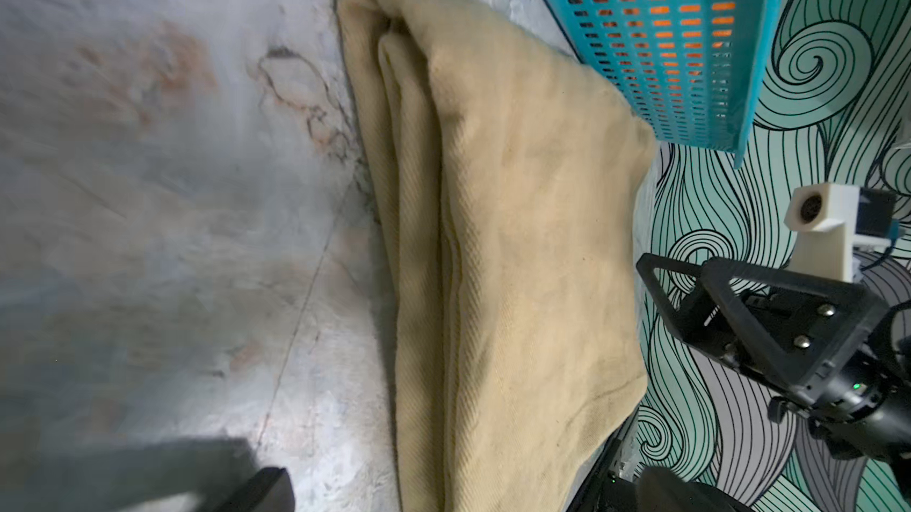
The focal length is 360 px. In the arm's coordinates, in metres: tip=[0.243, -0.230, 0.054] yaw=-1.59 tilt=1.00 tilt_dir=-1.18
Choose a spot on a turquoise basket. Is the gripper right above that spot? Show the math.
Turquoise basket: pixel (665, 20)
Where the gripper would land: (352, 425)
Gap right in the image ≈ 0.147 m
Gap up in the image ≈ 0.160 m
Image right, in the arm's axes = (cos(yaw), sin(yaw)) = (cos(-1.59), sin(-1.59)) = (-0.019, -1.000)
Image up, in the arm's axes = (-sin(yaw), cos(yaw)) = (1.000, -0.019)
Move = gap right * image right + gap up * image up = 0.147 * (-0.019, -1.000) + 0.160 * (1.000, -0.019) = (0.157, -0.150) m
Goal = tip + move = (0.243, -0.230) + (0.157, -0.150) = (0.400, -0.380) m
Distance to move = sqrt(0.157^2 + (-0.150)^2) = 0.217 m
Lined up (within 0.02 m)? 0.217 >= 0.02, so no
